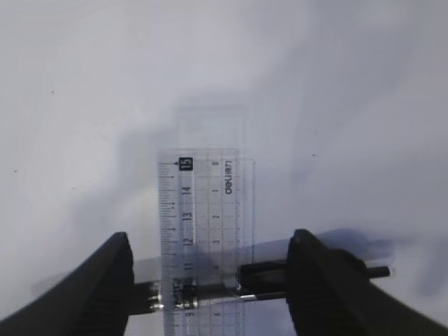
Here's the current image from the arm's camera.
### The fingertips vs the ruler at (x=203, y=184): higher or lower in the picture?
lower

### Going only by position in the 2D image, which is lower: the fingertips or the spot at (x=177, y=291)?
the spot at (x=177, y=291)

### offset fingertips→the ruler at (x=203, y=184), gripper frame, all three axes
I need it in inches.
left 0 inches, up 0 inches and forward 1 inch

